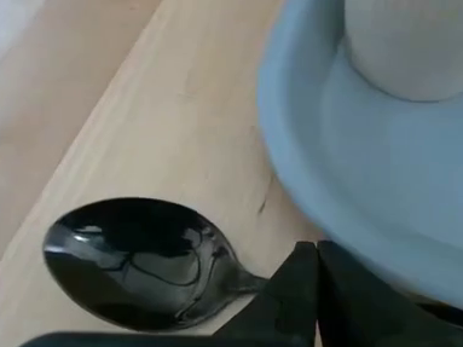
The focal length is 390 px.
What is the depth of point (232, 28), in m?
0.169
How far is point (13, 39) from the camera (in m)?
0.167
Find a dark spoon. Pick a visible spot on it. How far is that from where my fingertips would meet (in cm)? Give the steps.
Where the fingertips would meet: pixel (314, 261), depth ~ 11.0 cm
Dark spoon: pixel (135, 265), depth ~ 11.2 cm
Ahead = object depth - fingertip depth = 11.2 - 11.0 = 0.2 cm
Right of the fingertips ~ -5.1 cm
Down from the fingertips ~ 0.2 cm
Straight-line distance = sqrt(ahead**2 + right**2 + down**2) = sqrt(0.2**2 + (-5.1)**2 + 0.2**2) = 5.1 cm
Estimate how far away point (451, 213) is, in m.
0.130
